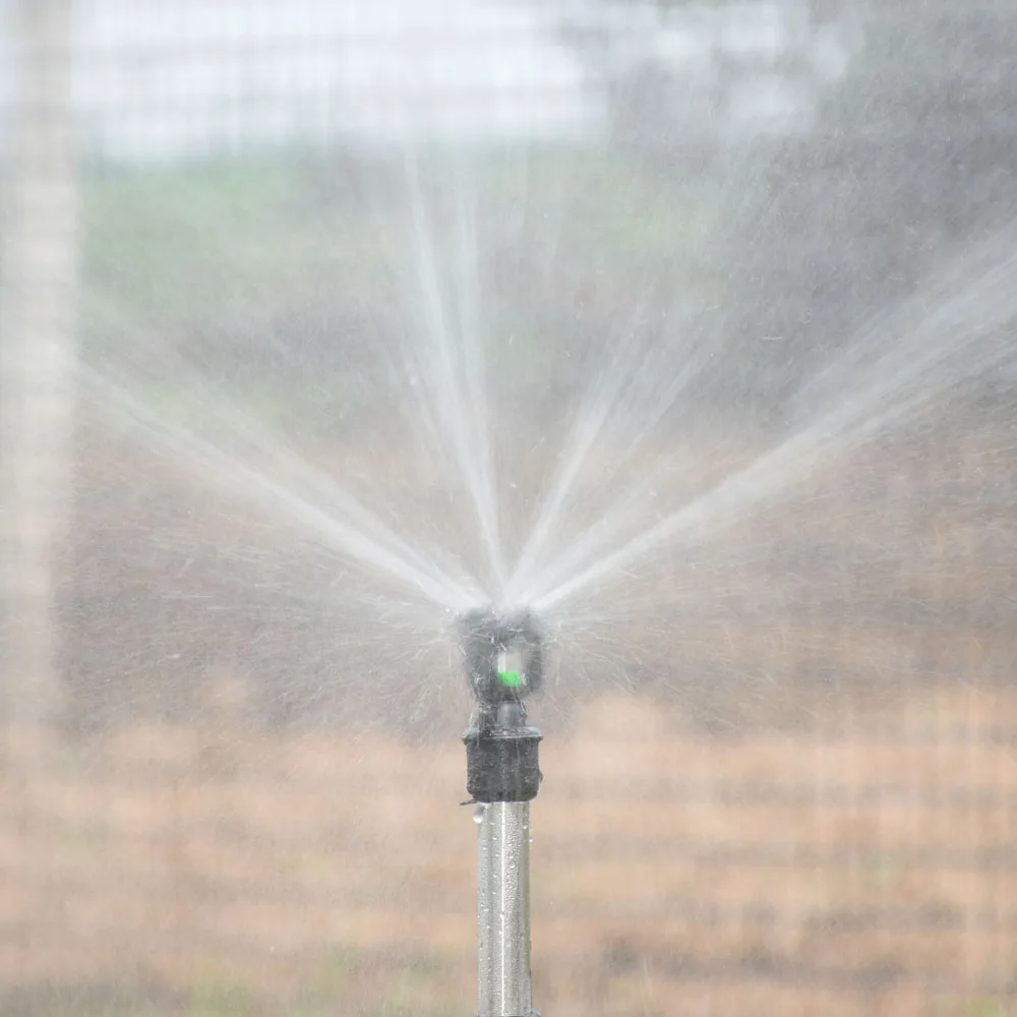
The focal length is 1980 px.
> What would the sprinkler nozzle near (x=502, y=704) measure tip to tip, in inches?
approx. 2.9 inches
